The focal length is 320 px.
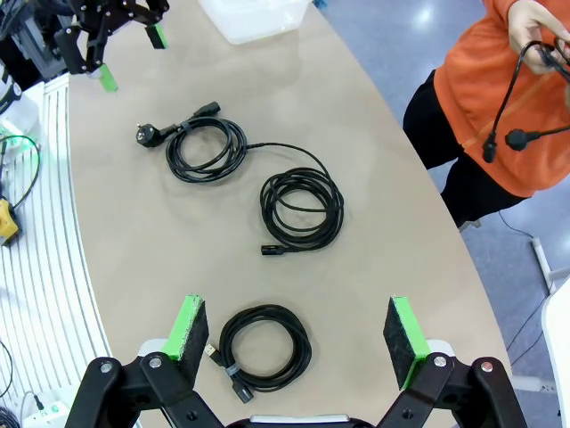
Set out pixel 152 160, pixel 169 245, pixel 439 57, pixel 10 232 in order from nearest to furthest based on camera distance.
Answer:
pixel 169 245
pixel 152 160
pixel 10 232
pixel 439 57

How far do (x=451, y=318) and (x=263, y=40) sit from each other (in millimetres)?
644

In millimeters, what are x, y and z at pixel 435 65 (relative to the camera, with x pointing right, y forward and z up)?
(1032, 1901, 1084)

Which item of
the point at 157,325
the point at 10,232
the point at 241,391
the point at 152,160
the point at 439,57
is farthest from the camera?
the point at 439,57

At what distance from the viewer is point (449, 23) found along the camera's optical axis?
211.1cm

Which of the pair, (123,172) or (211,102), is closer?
(123,172)

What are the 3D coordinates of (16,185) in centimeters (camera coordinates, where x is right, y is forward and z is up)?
(-68.8, 61.1, 9.1)

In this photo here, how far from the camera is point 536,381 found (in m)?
0.632

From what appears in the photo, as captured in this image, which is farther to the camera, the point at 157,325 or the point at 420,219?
the point at 420,219

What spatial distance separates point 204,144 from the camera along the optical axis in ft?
1.706

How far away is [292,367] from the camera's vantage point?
412 mm

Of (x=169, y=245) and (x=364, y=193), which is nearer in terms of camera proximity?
(x=169, y=245)

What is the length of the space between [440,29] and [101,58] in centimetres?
265.1

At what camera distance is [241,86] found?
56.4cm

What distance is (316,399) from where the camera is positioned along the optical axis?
1.364ft

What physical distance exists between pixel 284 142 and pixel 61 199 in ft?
1.715

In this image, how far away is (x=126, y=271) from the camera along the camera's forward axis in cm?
44.5

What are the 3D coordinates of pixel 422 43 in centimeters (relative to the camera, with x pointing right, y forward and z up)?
(98.6, 196.6, 130.1)

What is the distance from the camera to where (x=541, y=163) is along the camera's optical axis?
46.4 centimetres

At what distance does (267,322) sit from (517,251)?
1691 mm

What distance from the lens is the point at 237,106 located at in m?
0.550

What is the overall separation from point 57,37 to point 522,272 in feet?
6.691

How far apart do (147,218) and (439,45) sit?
2.429m
